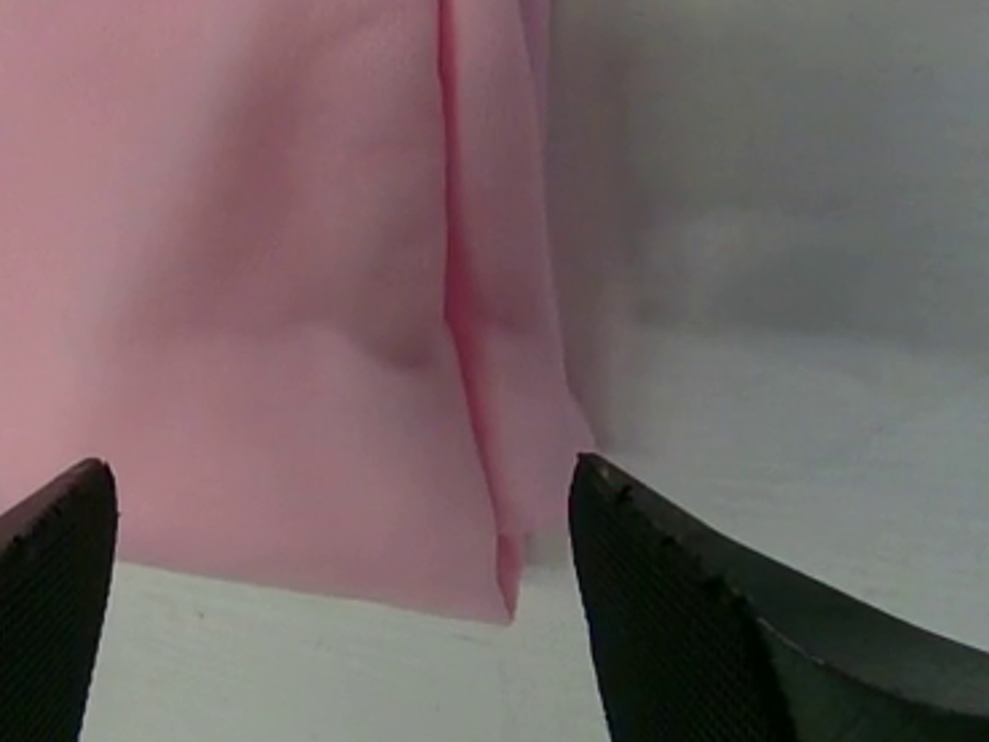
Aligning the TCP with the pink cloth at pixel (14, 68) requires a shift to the left.
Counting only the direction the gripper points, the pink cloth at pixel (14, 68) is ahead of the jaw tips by 2.2 inches.
